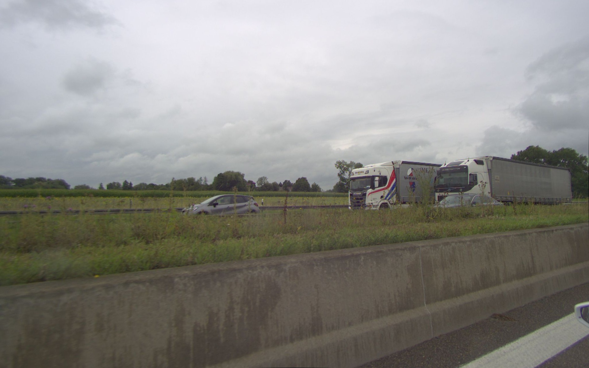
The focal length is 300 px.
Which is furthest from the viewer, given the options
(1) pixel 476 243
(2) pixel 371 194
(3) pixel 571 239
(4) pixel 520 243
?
(2) pixel 371 194

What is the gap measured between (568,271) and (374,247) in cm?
423

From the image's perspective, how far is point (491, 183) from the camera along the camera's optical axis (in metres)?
21.0

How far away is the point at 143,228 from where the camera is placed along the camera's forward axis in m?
3.66

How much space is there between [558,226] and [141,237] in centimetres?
637

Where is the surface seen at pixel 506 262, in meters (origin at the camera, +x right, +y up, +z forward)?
(2.84, -1.00, 4.09)

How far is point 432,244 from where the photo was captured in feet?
11.0

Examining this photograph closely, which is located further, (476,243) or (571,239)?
(571,239)

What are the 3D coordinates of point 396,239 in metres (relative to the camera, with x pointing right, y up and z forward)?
(1.14, -0.59, 3.47)

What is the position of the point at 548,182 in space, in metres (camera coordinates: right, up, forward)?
(21.41, 0.31, 25.71)

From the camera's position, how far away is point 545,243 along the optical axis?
4.71 metres

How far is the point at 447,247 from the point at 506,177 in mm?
23071

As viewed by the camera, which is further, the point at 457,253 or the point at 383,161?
the point at 383,161

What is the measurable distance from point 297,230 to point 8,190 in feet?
306

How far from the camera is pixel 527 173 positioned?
2378cm

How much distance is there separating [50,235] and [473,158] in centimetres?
2358

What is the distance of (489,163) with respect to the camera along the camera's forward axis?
21.0m

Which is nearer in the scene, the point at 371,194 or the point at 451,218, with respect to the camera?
the point at 451,218

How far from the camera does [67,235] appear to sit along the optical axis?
124 inches

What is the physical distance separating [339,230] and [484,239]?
1.87 m

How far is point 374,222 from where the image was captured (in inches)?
206

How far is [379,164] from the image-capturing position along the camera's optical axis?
864 inches

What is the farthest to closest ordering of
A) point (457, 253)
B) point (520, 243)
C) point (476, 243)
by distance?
point (520, 243)
point (476, 243)
point (457, 253)
